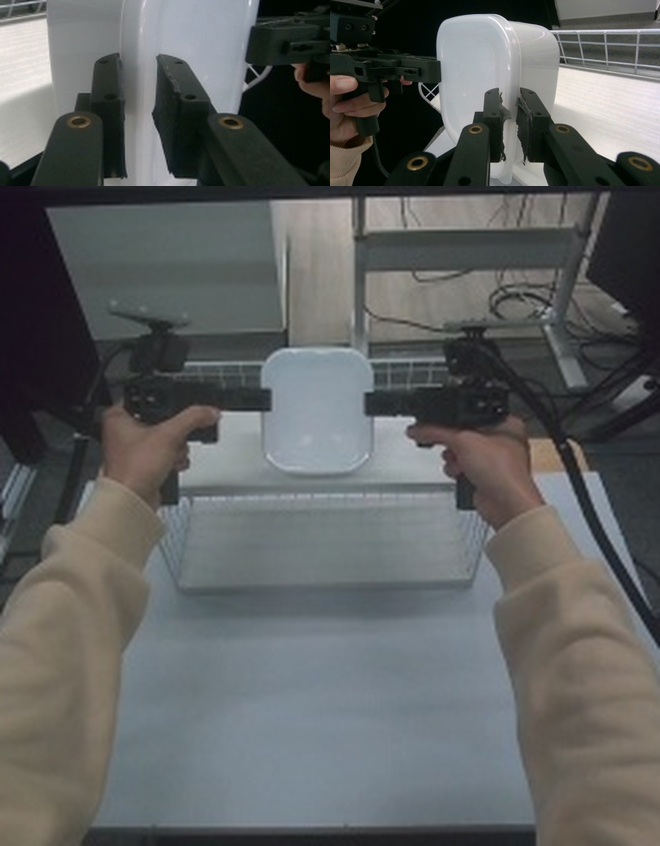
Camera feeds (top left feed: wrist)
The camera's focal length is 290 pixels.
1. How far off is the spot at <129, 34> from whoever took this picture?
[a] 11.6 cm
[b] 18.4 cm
a
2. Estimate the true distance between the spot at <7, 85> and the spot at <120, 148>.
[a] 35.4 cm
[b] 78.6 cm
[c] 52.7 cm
a
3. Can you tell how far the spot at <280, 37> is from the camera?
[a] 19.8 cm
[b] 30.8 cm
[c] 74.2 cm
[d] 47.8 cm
a
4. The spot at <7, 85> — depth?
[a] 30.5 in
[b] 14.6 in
b
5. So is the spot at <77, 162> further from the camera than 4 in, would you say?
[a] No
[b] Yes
a
